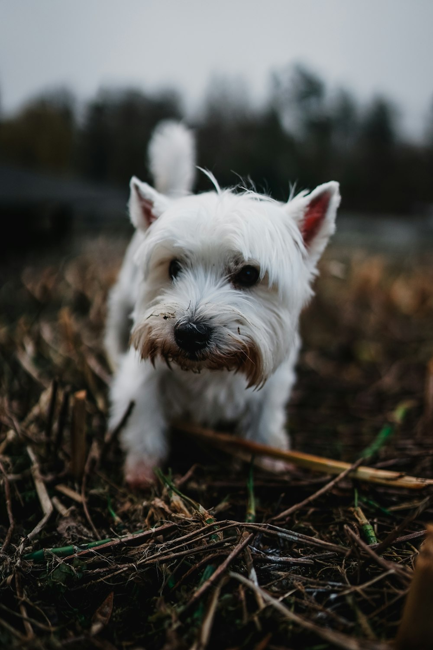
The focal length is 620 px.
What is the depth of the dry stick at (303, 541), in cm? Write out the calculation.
Edge pixels: (257, 526), (349, 551)
Real span ≈ 5.7 cm
Span in pixels = √((349 - 257)² + (551 - 526)²) = 95 px
Distance = focal length · real span / span in pixels = 620 · 5.7 / 95 = 37.2 cm
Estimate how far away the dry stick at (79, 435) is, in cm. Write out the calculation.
Edge pixels: (79, 391), (78, 479)
Real span ≈ 6.2 cm
Span in pixels = √((79 - 78)² + (479 - 391)²) = 88 px
Distance = focal length · real span / span in pixels = 620 · 6.2 / 88 = 43.7 cm
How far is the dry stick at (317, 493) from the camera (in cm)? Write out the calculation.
Edge pixels: (274, 521), (362, 460)
Real span ≈ 7.2 cm
Span in pixels = √((362 - 274)² + (521 - 460)²) = 107 px
Distance = focal length · real span / span in pixels = 620 · 7.2 / 107 = 41.7 cm
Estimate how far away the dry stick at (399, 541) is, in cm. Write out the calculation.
Edge pixels: (372, 549), (426, 533)
Real span ≈ 3.4 cm
Span in pixels = √((426 - 372)² + (549 - 533)²) = 56 px
Distance = focal length · real span / span in pixels = 620 · 3.4 / 56 = 37.6 cm
